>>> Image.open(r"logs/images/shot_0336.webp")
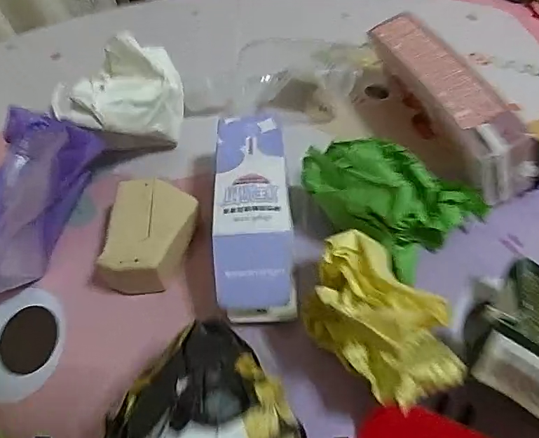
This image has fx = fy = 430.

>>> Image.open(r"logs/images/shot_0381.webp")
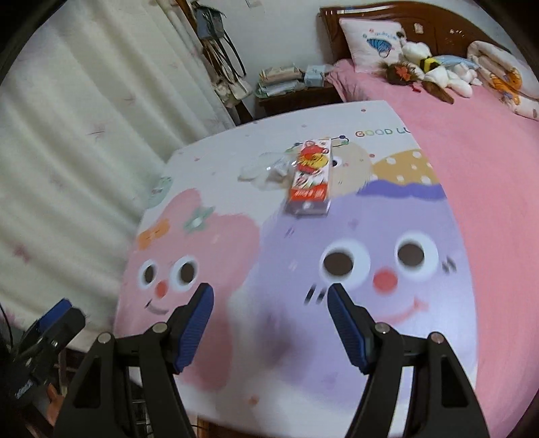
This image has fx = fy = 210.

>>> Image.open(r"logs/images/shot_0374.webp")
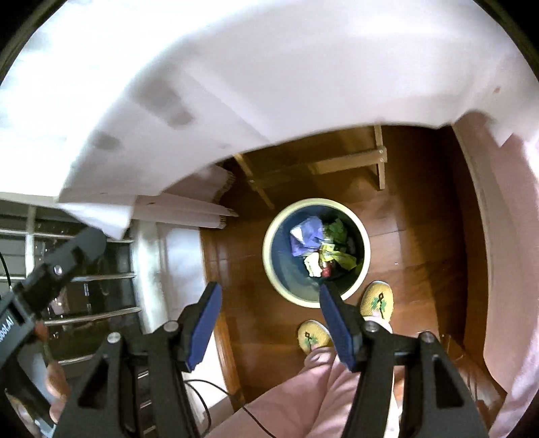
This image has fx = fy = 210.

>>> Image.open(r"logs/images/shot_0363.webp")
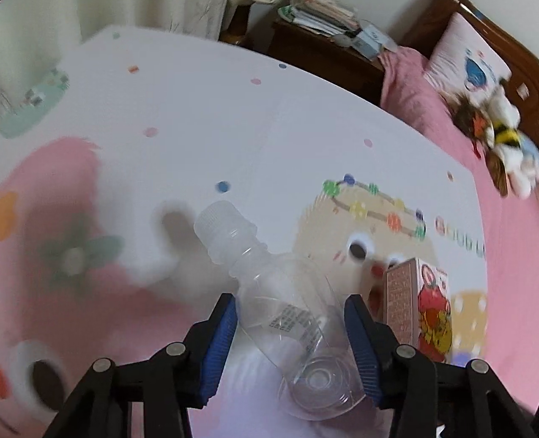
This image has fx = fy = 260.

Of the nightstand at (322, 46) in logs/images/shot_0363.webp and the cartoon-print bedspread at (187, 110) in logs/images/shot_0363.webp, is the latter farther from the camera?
No

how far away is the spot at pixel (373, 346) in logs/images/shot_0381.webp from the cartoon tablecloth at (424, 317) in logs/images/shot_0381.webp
About 19.3 cm

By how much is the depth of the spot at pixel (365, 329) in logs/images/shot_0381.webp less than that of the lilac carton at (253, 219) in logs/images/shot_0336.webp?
12.0 cm

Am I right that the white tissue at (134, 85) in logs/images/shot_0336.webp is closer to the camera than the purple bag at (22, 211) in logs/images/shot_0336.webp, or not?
No

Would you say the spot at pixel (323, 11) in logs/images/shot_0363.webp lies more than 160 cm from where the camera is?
No

